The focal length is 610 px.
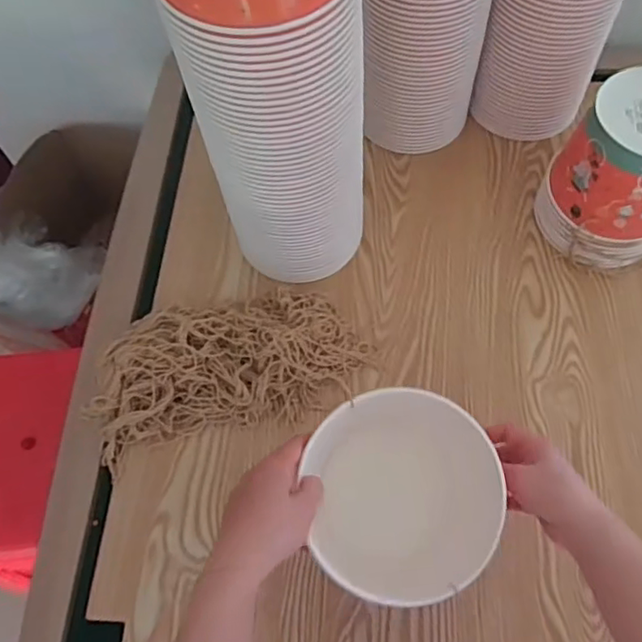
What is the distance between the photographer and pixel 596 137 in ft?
2.075

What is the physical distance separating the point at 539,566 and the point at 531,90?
58.9cm

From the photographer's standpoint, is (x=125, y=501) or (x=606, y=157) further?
(x=125, y=501)

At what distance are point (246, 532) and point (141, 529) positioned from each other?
0.288m

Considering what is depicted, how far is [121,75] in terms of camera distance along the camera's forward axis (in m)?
1.261

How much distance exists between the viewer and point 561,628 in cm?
61.0

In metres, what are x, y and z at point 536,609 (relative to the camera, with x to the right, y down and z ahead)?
(0.219, 0.291, 0.617)

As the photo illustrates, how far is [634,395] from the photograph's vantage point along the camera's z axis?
2.266 ft

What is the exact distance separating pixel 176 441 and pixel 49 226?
0.717 metres

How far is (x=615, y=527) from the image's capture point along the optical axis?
0.448m

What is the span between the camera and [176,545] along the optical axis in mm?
671

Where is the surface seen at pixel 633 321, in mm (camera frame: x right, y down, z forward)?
(386, -1, 731)

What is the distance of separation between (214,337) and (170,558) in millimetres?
238

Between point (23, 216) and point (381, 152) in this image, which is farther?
point (23, 216)

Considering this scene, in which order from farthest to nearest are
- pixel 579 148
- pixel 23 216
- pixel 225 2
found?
pixel 23 216
pixel 579 148
pixel 225 2

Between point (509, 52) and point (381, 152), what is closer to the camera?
point (509, 52)

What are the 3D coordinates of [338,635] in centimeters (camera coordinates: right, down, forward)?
(1.9, 31.1, 62.2)

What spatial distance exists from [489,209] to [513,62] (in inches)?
7.49

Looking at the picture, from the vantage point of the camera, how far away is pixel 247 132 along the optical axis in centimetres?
55.3

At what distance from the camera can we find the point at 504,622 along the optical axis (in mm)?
617

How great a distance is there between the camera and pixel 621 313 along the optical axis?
0.736 m

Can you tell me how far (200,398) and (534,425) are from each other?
1.249 ft

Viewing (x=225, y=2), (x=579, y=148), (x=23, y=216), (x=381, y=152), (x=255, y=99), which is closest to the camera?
(x=225, y=2)
